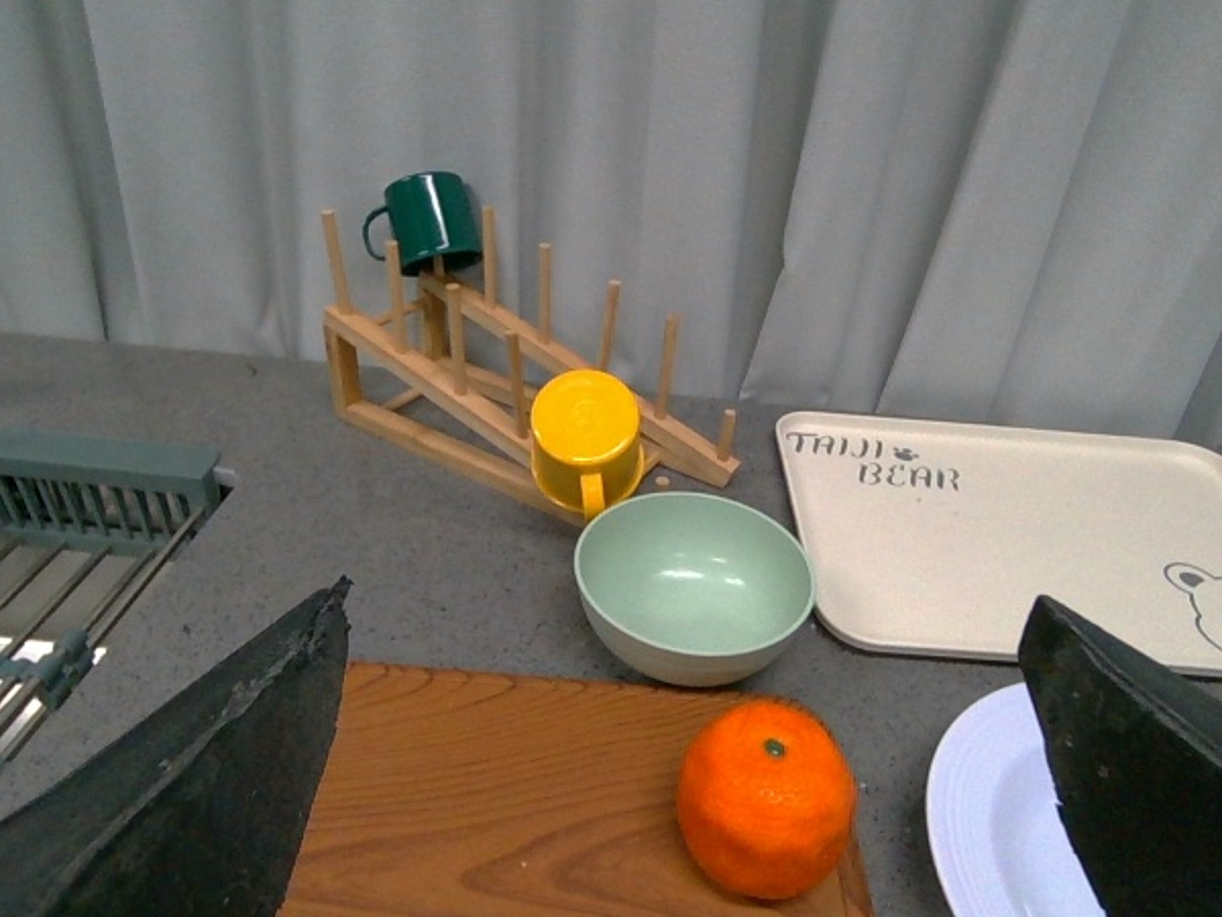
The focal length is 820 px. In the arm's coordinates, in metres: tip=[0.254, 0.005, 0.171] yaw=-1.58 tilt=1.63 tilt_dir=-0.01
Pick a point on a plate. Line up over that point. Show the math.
Plate: pixel (1017, 887)
Spot straight below the gripper: below the picture
Error right in the picture: about 0.184 m
Error up in the picture: about 0.156 m
Picture right, in the arm's axes = (cos(yaw), sin(yaw)) = (cos(-1.58), sin(-1.58)) = (-0.009, -1.000)
Picture up, in the arm's axes = (-sin(yaw), cos(yaw)) = (1.000, -0.009)
Move = error right * picture right + error up * picture up = 0.184 * (-0.009, -1.000) + 0.156 * (1.000, -0.009) = (0.154, -0.185) m
Goal = tip + move = (0.254, 0.005) + (0.154, -0.185) = (0.408, -0.180) m
Length of the move = sqrt(0.154^2 + (-0.185)^2) = 0.241 m
Lined up already (within 0.02 m)? 0.241 >= 0.02, so no
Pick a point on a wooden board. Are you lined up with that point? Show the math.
Wooden board: pixel (495, 807)
Spot straight below the gripper: below the picture
Error right in the picture: about -0.054 m
Error up in the picture: about 0.190 m
Picture right, in the arm's axes = (cos(yaw), sin(yaw)) = (cos(-1.58), sin(-1.58)) = (-0.009, -1.000)
Picture up, in the arm's axes = (-sin(yaw), cos(yaw)) = (1.000, -0.009)
Move = error right * picture right + error up * picture up = -0.054 * (-0.009, -1.000) + 0.190 * (1.000, -0.009) = (0.190, 0.052) m
Goal = tip + move = (0.254, 0.005) + (0.190, 0.052) = (0.444, 0.057) m
Length of the move = sqrt(0.190^2 + 0.052^2) = 0.197 m
Lined up (within 0.02 m)? 0.197 >= 0.02, so no
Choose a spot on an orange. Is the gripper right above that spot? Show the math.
Orange: pixel (768, 785)
Spot straight below the gripper: below the picture
Error right in the picture: about 0.063 m
Error up in the picture: about 0.152 m
Picture right, in the arm's axes = (cos(yaw), sin(yaw)) = (cos(-1.58), sin(-1.58)) = (-0.009, -1.000)
Picture up, in the arm's axes = (-sin(yaw), cos(yaw)) = (1.000, -0.009)
Move = error right * picture right + error up * picture up = 0.063 * (-0.009, -1.000) + 0.152 * (1.000, -0.009) = (0.151, -0.064) m
Goal = tip + move = (0.254, 0.005) + (0.151, -0.064) = (0.405, -0.059) m
Length of the move = sqrt(0.151^2 + (-0.064)^2) = 0.164 m
Lined up (within 0.02 m)? 0.164 >= 0.02, so no
